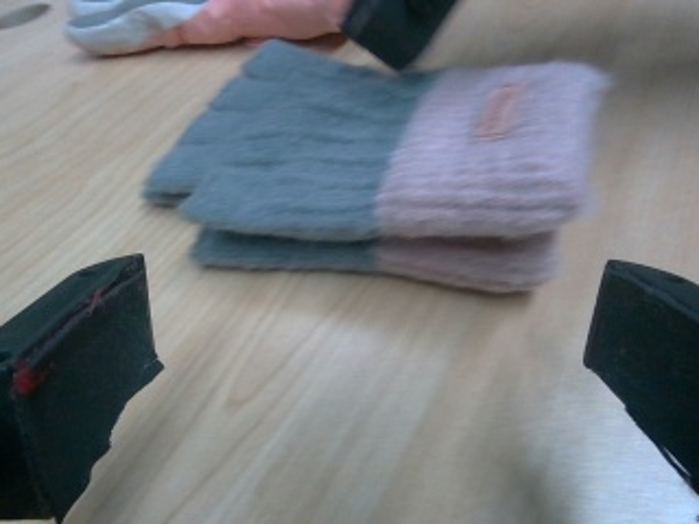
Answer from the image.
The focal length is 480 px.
For this image, determine the depth of the surface at x=129, y=182. No need to be exact. -> I'd say 0.21 m.
From the camera, how far is the surface at x=138, y=487? No need to be exact. -> 0.12 m.
hey which is further back, the surface at x=289, y=422 or the surface at x=619, y=73 -> The more distant is the surface at x=619, y=73.
Which has the larger distance to the camera, the surface at x=239, y=90 or the surface at x=457, y=387? -> The surface at x=239, y=90, it's more distant.
please estimate depth for the surface at x=671, y=64
No need to be exact. -> It's 0.22 m away.
